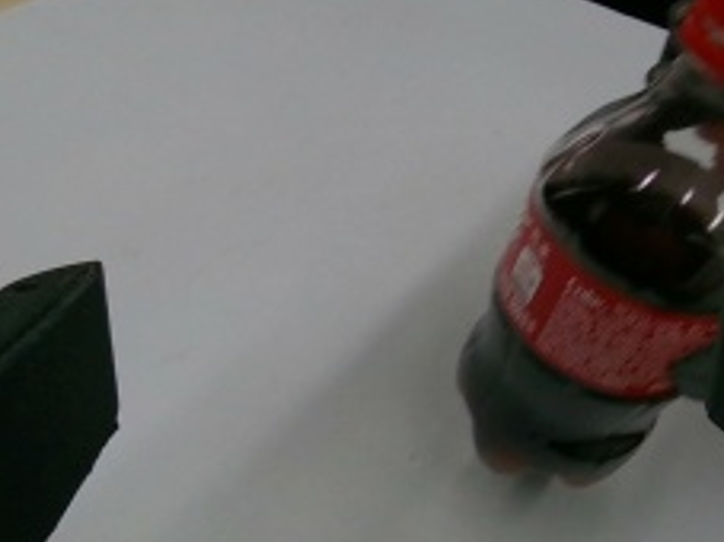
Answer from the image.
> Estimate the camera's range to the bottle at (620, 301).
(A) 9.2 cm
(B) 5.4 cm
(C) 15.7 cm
(C)
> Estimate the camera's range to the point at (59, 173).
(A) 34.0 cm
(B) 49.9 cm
(A)
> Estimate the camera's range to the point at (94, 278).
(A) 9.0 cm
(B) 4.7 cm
(A)
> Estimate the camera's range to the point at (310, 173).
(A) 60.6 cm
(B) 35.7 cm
(B)
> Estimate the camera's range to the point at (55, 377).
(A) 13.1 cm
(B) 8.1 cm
(B)
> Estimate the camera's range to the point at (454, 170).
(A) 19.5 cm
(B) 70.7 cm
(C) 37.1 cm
(C)
